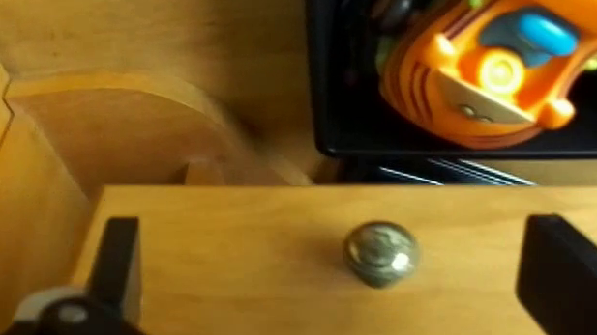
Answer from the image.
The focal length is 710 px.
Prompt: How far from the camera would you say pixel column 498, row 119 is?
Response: 12.4 in

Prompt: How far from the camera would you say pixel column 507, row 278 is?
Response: 8.5 in

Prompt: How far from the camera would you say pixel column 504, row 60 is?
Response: 12.3 in

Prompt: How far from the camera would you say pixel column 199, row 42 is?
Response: 15.1 in

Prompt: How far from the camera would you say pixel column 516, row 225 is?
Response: 9.0 in

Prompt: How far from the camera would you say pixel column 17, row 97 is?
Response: 15.8 in

